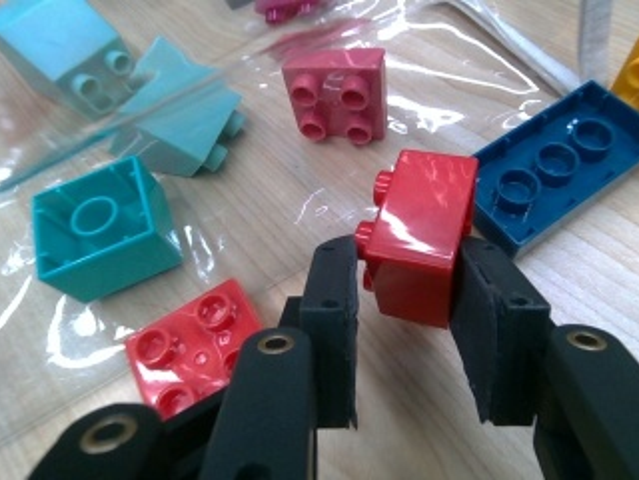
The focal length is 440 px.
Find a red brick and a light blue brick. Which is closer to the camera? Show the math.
Red brick: at (422, 233), depth ~ 8.2 cm
Light blue brick: at (54, 51), depth ~ 15.6 cm
Comparison: 8.2 < 15.6
Closer: red brick
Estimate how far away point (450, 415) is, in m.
0.111
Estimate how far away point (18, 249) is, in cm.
14.5
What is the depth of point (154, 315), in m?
0.130
